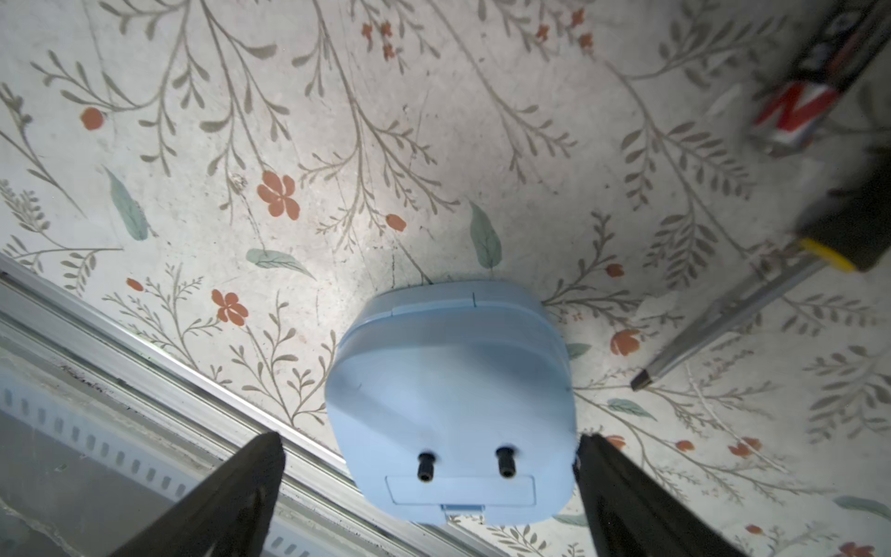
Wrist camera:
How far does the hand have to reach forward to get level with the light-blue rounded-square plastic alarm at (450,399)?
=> 1.6 cm
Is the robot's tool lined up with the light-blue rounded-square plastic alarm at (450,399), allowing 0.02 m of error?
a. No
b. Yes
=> b.
